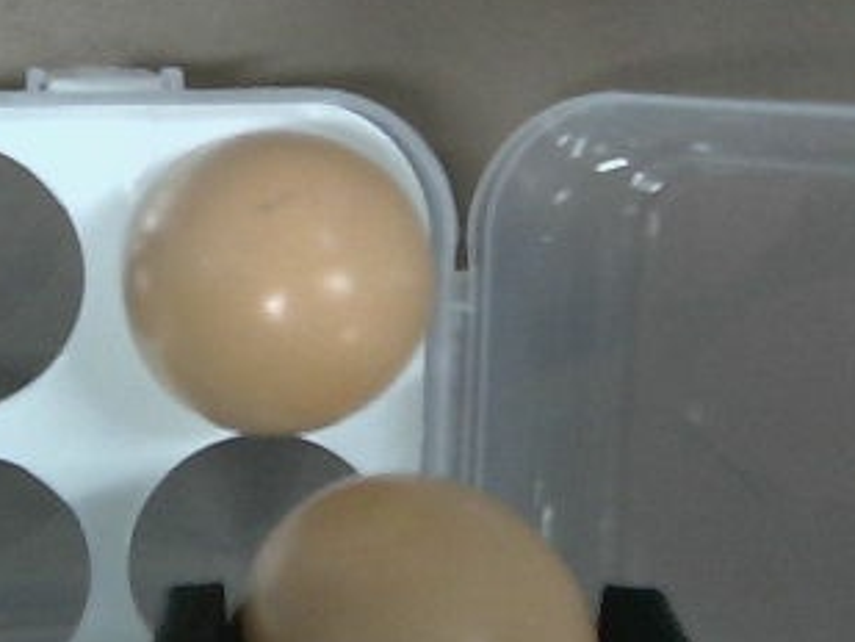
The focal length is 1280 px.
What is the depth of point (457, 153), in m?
0.22
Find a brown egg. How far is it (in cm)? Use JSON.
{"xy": [275, 261], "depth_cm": 16.2}
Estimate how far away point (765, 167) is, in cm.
22.3
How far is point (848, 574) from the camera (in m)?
0.24
